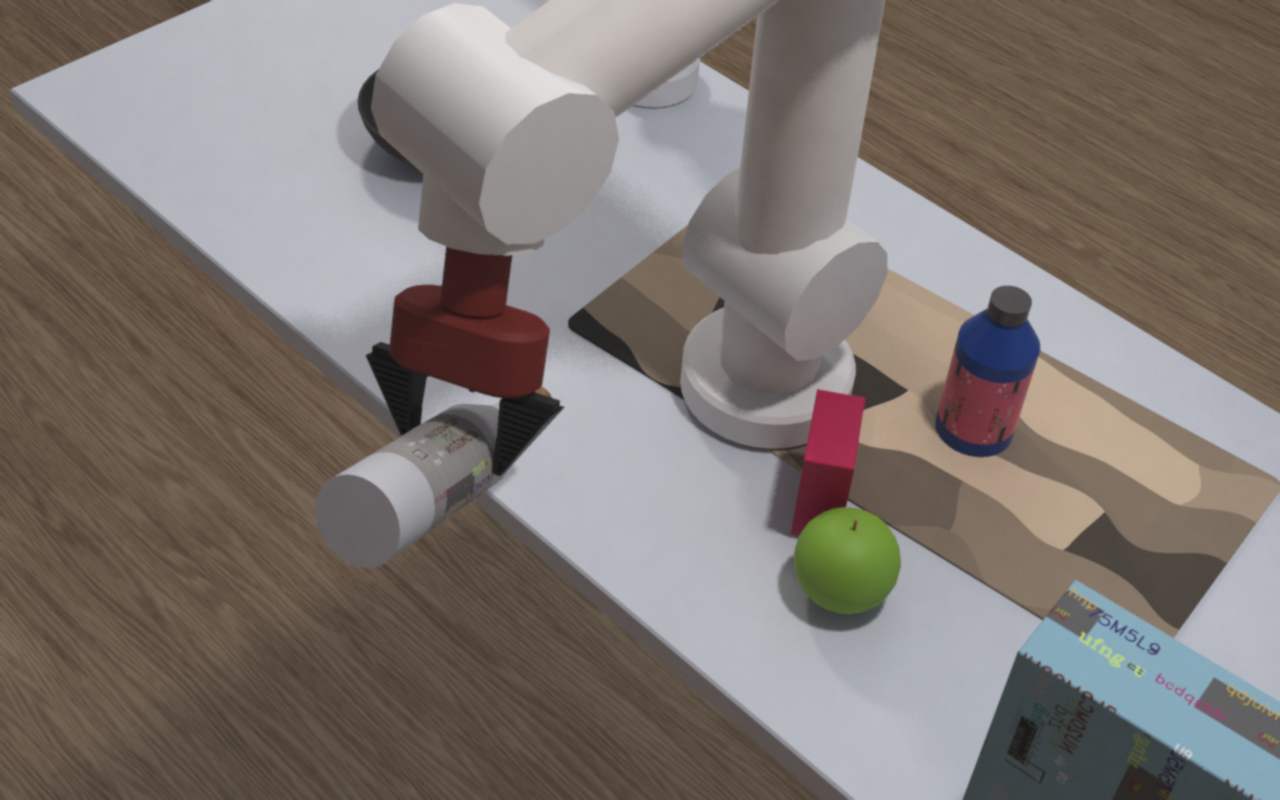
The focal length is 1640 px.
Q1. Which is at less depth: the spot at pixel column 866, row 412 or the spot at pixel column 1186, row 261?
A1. the spot at pixel column 866, row 412

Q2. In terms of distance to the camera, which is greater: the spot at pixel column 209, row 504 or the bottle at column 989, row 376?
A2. the spot at pixel column 209, row 504

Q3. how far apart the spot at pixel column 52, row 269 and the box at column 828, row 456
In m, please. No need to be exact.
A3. approx. 1.8 metres

